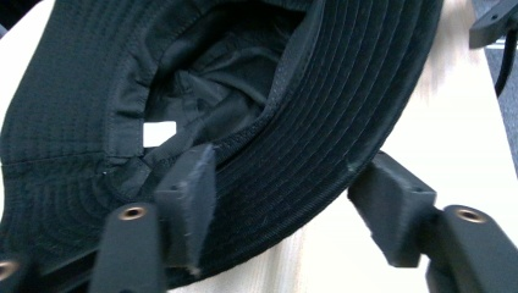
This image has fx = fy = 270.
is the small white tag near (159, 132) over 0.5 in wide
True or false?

True

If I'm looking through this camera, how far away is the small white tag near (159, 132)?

Approx. 23.7 cm

